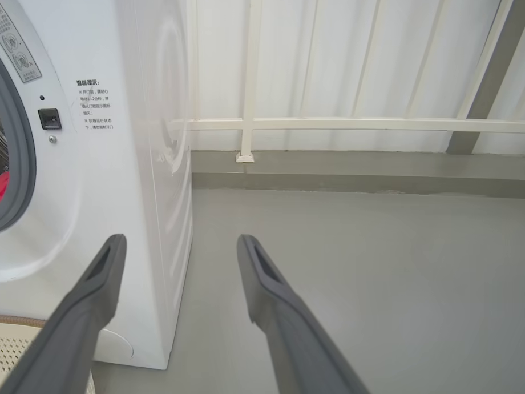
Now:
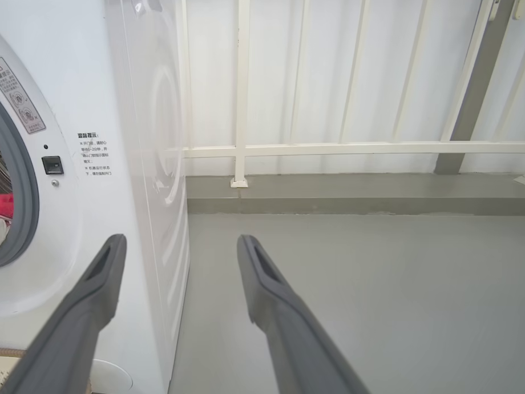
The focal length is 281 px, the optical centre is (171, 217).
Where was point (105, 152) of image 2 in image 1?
[107, 102]
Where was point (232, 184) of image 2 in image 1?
[238, 158]
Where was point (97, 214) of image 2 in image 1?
[98, 173]
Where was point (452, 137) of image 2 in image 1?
[469, 114]
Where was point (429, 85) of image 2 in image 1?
[449, 58]
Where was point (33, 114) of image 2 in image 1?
[28, 60]
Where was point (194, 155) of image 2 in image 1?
[199, 127]
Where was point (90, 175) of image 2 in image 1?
[90, 129]
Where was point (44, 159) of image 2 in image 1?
[40, 111]
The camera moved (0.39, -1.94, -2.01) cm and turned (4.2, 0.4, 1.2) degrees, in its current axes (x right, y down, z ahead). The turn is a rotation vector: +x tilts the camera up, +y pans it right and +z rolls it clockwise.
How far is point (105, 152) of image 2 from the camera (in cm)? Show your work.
In image 1: (107, 102)
Lens distortion: small
With the camera's turn undone = (107, 102) rotated by (-4.2, -0.4, -1.2) degrees = (105, 127)
Shift in y = 127 - 152 = -25 px
Pixels from centre = 127 - 217 = -90 px
Depth = (focal length × move down - pixels from centre × move ahead) / shift = (281 × (-1.94) - (-90) × (-2.01)) / (-25) = (-545.14 - 180.9) / (-25) = -726.04 / (-25) = 29.0 cm
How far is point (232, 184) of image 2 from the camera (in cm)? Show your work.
In image 1: (238, 158)
Lens distortion: small
With the camera's turn undone = (238, 158) rotated by (-4.2, -0.4, -1.2) degrees = (234, 178)
Shift in y = 178 - 184 = -6 px, too small to triangulate
Estimated depth ≈ 120.2 cm
